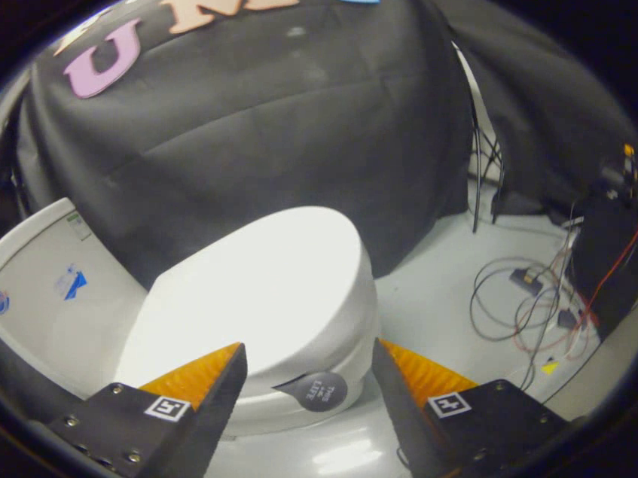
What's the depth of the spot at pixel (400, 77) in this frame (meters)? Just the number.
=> 0.520
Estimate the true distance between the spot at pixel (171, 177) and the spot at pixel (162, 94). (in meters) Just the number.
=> 0.285
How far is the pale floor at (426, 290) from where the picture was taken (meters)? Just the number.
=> 0.637
